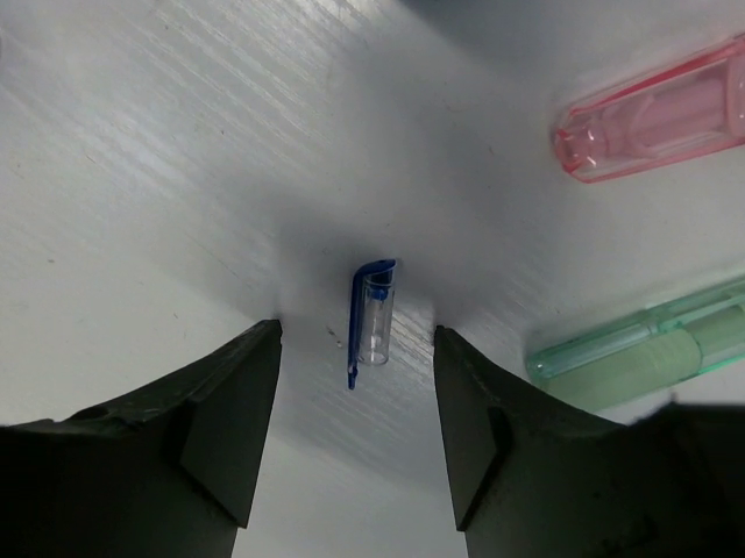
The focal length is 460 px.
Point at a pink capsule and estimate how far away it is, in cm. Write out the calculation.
Location: (652, 122)
Edges: (642, 76), (677, 162)
Apparent size = sqrt((677 - 642)^2 + (162 - 76)^2) = 93 px
Real size: about 2.3 cm
Distance = focal length * real size / apparent size = 460 * 2.3 / 93 = 11.4 cm
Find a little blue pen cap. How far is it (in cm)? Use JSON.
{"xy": [373, 314], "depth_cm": 14.7}
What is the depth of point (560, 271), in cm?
13.8
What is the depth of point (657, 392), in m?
0.157
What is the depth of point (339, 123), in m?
0.122
